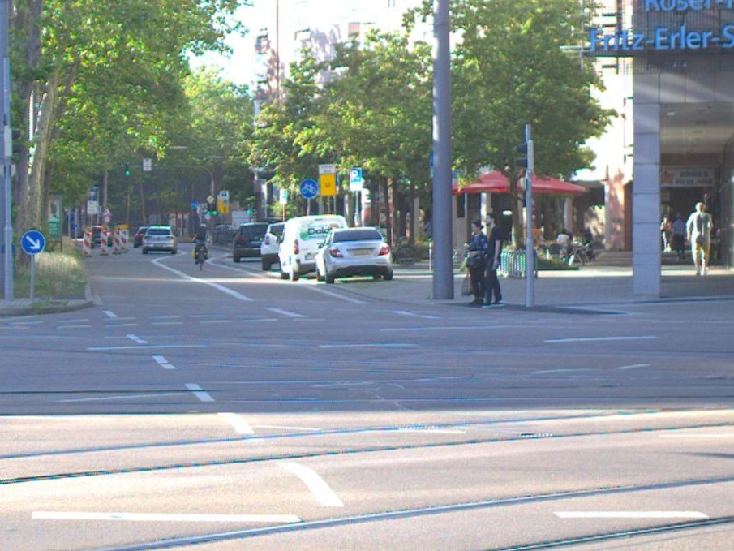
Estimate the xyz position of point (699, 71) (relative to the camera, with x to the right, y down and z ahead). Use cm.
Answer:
(664, -405, 5580)

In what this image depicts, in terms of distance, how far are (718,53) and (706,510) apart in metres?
40.3

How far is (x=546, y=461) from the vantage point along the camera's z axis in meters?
17.9

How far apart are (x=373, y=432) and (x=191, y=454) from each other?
2.41 m

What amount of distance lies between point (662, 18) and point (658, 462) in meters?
38.8

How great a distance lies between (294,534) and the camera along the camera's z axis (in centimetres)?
1425

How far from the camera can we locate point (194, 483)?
16.8 meters

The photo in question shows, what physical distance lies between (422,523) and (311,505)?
0.89m

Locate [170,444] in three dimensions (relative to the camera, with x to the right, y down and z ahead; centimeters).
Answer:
(-142, 122, 2015)

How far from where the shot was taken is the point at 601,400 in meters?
25.2

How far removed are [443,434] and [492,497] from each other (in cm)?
479

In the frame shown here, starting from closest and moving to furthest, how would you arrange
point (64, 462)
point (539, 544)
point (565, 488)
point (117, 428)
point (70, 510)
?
point (539, 544)
point (70, 510)
point (565, 488)
point (64, 462)
point (117, 428)

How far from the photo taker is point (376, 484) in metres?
16.3

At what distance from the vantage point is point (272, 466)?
18366 mm

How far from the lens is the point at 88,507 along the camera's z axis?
1507cm

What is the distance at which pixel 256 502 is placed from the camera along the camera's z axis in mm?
15493

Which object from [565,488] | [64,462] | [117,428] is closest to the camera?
[565,488]

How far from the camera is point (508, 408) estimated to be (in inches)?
949

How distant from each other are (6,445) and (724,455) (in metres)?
5.14

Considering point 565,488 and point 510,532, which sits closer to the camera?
point 510,532

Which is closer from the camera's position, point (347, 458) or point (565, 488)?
point (565, 488)

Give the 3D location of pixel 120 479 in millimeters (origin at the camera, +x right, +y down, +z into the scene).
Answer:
(-1541, 1270, 17333)

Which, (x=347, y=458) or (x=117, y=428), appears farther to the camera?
(x=117, y=428)
